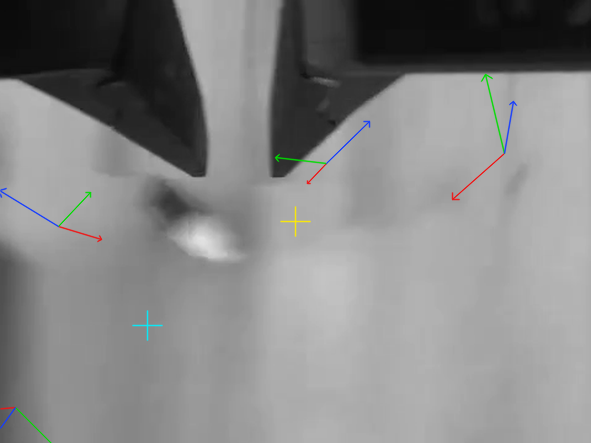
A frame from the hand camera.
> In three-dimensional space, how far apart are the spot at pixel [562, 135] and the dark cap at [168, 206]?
8.3 inches
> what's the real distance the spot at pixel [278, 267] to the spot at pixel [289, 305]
0.8 inches
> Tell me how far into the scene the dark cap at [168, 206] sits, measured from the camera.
7.9 inches
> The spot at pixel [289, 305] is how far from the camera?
7.9 inches
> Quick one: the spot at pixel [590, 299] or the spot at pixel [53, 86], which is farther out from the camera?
the spot at pixel [590, 299]
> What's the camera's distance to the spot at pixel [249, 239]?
8.0 inches
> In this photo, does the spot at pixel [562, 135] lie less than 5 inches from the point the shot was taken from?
no
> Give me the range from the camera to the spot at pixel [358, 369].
7.8 inches
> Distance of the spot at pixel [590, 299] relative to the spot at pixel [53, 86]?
9.8 inches
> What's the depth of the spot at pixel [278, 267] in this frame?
8.0 inches
